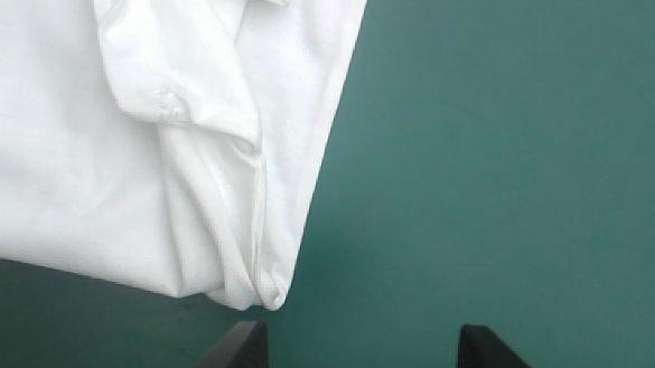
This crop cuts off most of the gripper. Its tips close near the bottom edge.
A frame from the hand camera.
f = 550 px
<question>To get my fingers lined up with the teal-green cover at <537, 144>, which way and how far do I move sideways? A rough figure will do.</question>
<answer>0.09 meters to the right</answer>
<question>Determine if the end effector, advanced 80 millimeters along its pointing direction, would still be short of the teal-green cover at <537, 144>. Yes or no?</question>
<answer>yes</answer>
